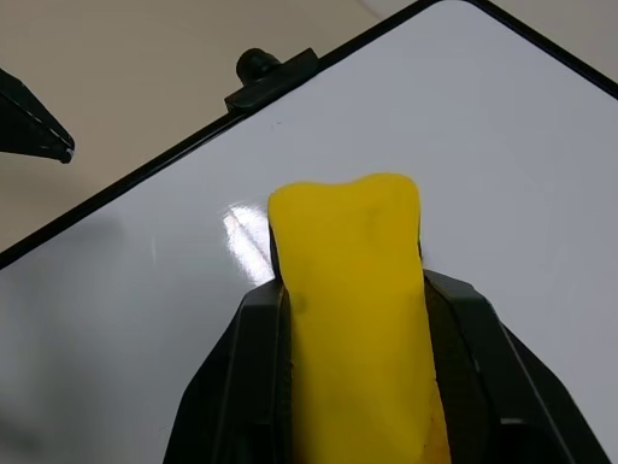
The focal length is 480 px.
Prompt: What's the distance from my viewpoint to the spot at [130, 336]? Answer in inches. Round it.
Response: It's about 5 in away.

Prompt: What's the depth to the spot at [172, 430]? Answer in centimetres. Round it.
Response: Around 6 cm.

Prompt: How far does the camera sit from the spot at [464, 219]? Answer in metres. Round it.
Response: Roughly 0.13 m.

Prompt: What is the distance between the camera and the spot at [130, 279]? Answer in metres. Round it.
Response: 0.12 m.

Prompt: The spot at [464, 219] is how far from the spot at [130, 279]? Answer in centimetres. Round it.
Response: Estimated: 9 cm.

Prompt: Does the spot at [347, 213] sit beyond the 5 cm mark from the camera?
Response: yep

